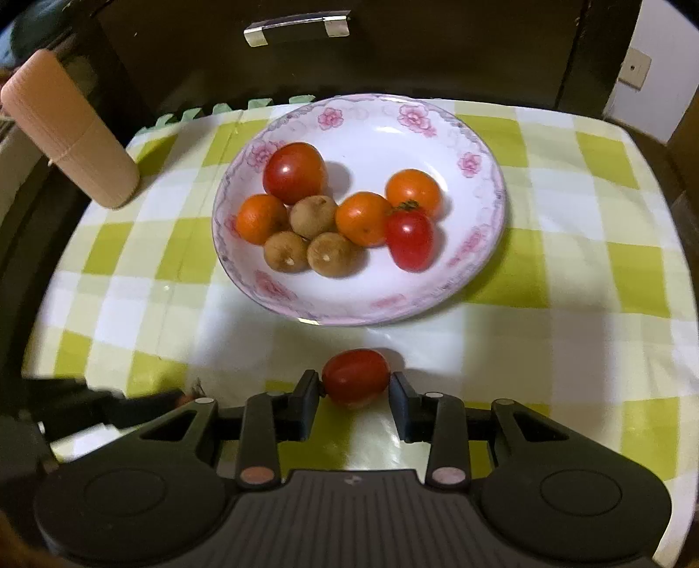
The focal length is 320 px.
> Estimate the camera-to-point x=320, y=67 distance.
around 23.7 cm
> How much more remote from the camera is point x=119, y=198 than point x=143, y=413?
around 10.0 cm
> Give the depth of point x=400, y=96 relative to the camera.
around 20.6 cm
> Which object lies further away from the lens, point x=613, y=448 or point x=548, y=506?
point x=613, y=448
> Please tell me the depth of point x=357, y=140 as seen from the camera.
around 22.5 cm
